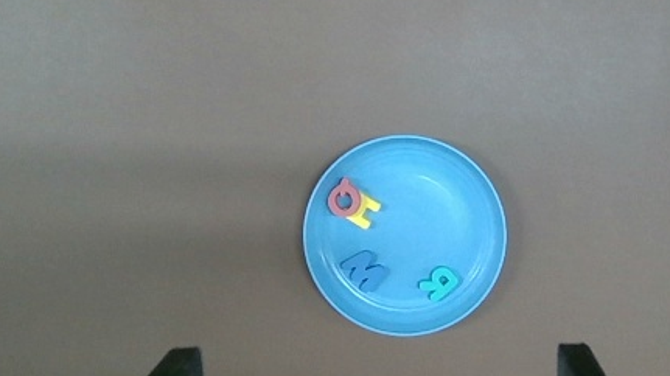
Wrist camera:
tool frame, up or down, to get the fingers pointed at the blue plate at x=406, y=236 down
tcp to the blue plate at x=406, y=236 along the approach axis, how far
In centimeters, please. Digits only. 43.3
